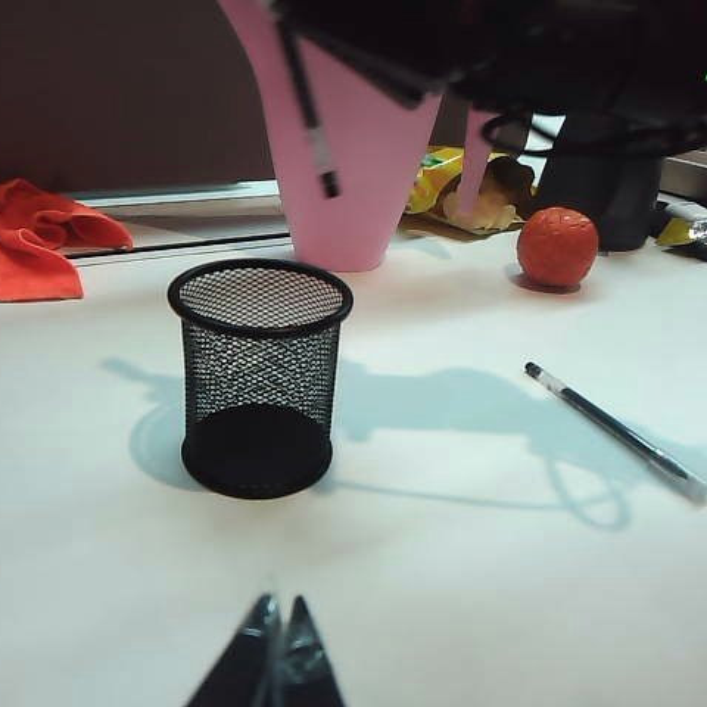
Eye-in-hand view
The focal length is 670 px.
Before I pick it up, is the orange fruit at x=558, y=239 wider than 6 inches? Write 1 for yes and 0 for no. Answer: 0
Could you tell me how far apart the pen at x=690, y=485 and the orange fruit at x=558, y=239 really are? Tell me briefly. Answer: Just about 10.8 inches.
